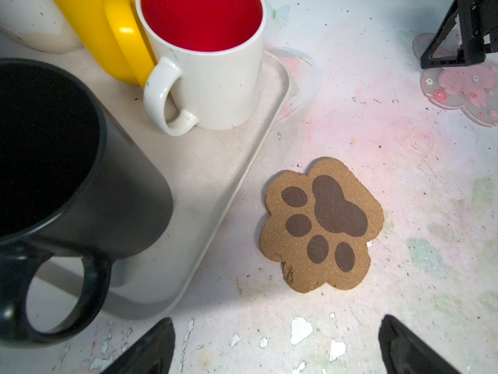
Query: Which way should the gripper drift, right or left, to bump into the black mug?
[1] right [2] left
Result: 2
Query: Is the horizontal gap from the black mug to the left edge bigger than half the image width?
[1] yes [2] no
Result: 2
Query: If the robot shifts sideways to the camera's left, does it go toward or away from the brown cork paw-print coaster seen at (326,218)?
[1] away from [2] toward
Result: 1
